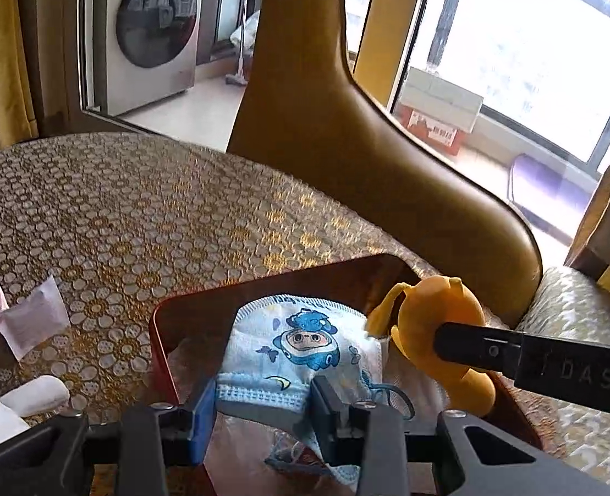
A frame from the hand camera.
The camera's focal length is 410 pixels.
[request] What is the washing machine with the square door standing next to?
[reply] Its door is round; it's by a doorway.
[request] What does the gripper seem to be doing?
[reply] It seems to be picking up or putting down a printed cloth item at the tray.
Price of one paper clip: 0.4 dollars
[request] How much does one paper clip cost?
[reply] 0.4 dollars
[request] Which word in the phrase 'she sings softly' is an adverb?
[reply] Softly
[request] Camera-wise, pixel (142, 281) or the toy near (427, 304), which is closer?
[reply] the toy near (427, 304)
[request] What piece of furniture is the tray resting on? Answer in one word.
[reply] Table
